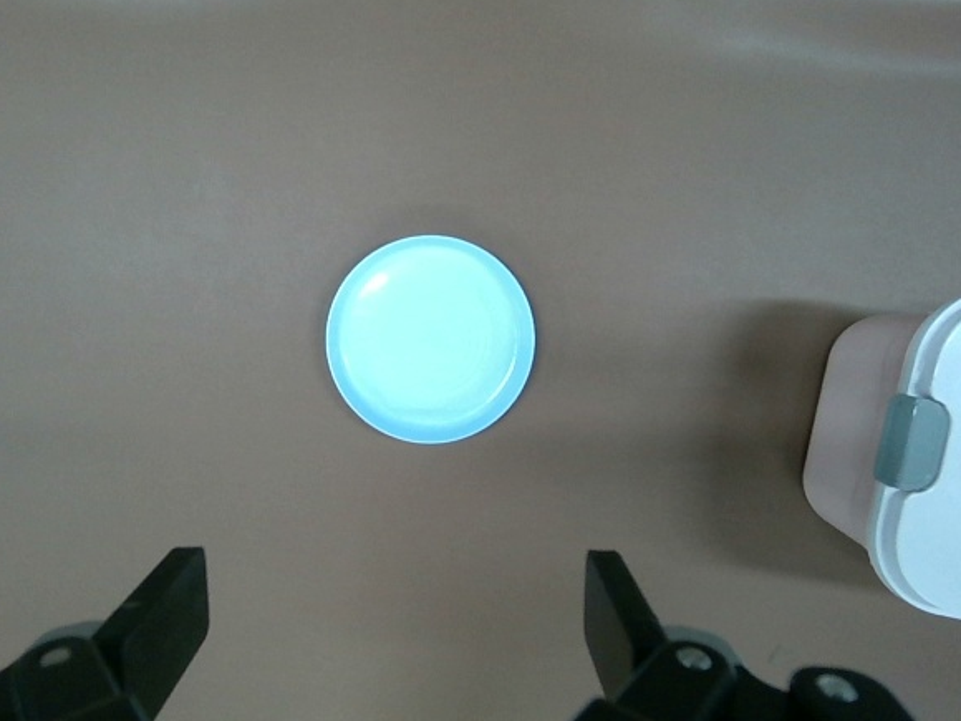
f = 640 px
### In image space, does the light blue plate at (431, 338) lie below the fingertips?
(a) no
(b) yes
(a)

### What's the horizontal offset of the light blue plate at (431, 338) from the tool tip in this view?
0.005 meters right.

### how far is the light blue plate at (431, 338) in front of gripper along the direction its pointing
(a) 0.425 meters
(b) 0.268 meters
(a)

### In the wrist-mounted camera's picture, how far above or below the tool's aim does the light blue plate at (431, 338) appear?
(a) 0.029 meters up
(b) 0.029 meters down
(a)

